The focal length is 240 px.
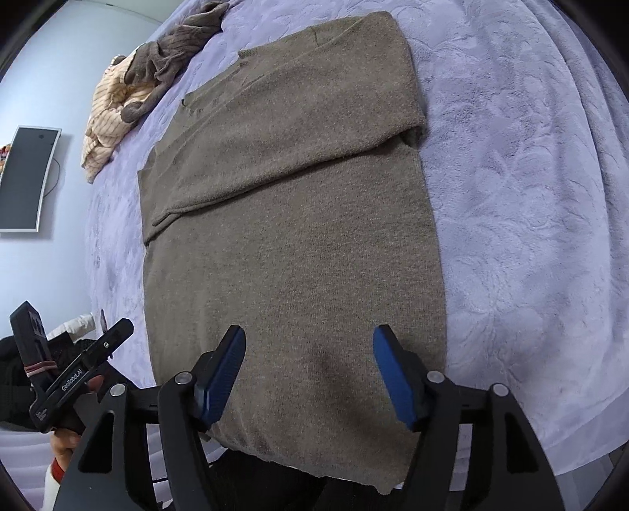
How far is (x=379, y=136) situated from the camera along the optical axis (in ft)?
0.506

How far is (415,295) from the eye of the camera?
0.471ft

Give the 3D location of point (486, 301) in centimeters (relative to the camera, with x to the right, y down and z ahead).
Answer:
(11.4, 2.3, 12.4)

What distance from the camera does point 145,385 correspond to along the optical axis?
0.341 m

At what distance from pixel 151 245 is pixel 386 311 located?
35.3cm

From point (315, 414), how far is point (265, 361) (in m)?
0.064

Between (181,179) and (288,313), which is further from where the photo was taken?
(181,179)

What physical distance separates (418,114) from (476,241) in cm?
9.9

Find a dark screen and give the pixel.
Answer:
[26,177]

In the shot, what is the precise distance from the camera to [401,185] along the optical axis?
15.4 centimetres

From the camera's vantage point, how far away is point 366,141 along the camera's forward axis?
0.161 m

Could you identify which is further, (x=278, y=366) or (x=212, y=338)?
(x=212, y=338)

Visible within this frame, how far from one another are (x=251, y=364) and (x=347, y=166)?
19.1 cm

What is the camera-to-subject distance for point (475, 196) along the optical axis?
5.10 inches

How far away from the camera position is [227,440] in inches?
8.84

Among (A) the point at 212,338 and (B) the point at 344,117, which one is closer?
(B) the point at 344,117

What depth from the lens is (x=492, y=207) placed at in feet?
0.405

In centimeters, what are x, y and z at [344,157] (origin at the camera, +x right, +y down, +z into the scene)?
(2.8, -8.5, 17.4)
